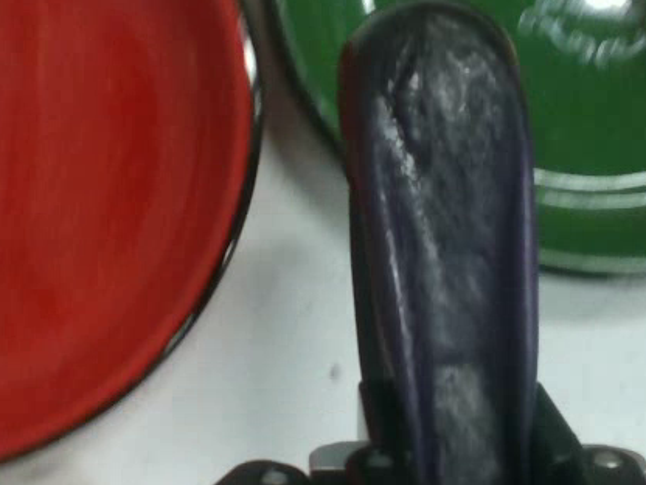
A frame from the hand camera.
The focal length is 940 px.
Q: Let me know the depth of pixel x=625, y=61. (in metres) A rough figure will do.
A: About 0.31 m from the camera.
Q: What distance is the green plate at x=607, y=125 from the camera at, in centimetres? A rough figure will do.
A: 31 cm, roughly.
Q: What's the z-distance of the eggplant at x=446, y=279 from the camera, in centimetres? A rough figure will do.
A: I'd say 16 cm.
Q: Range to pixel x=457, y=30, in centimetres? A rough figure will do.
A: Somewhere near 16 cm.
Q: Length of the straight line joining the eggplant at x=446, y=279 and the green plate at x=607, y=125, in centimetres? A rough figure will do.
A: Somewhere around 17 cm.
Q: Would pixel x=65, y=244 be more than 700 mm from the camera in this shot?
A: no
